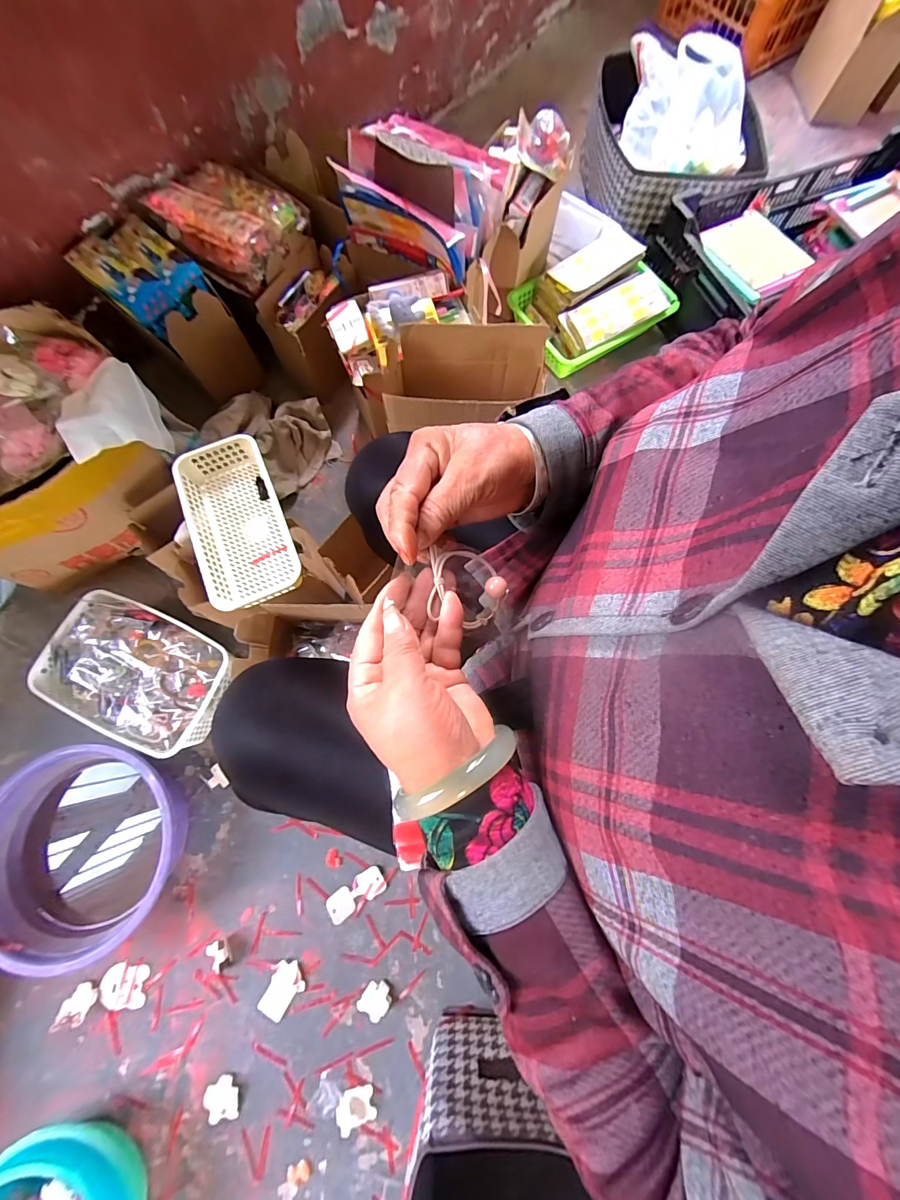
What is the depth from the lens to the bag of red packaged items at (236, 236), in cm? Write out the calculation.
Edge pixels: (147, 193), (271, 282)
Actual size across the line of sight ~ 28.9 cm
Size in the image = sqrt((271 - 147)**2 + (282 - 193)**2) = 153 px
Focal length ~ 410 px
Distance from the camera = focal length * actual size / size in the image = 410 * 28.9 / 153 = 77.4 cm
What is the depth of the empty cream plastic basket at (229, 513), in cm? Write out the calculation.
Edge pixels: (208, 443), (261, 603)
Actual size across the line of sight ~ 25.5 cm
Size in the image = sqrt((261 - 208)**2 + (603 - 443)**2) = 169 px
Distance from the camera = focal length * actual size / size in the image = 410 * 25.5 / 169 = 61.9 cm
